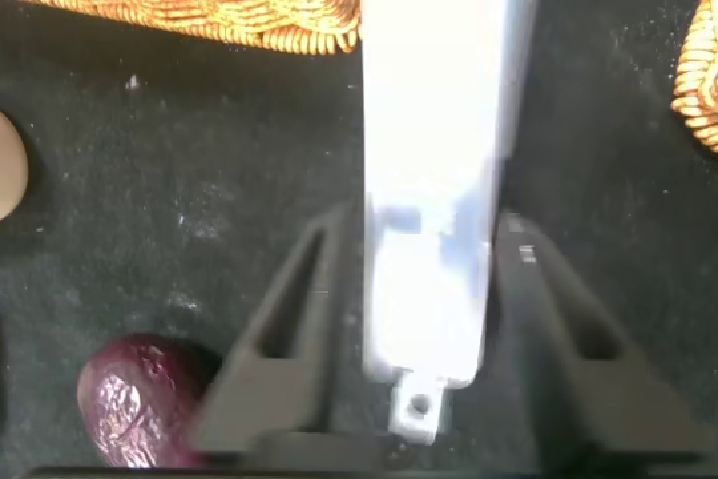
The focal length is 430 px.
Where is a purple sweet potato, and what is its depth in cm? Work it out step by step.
Pixel: (142, 378)
Edge pixels: (77, 401), (198, 401)
Size in pixels = 198 - 77 = 121 px
Physical size ~ 4.5 cm
Depth = focal length * physical size / size in pixels = 430 * 4.5 / 121 = 16.0 cm
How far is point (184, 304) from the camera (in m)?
0.176
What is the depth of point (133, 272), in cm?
17.9
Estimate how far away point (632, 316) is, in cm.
14.4
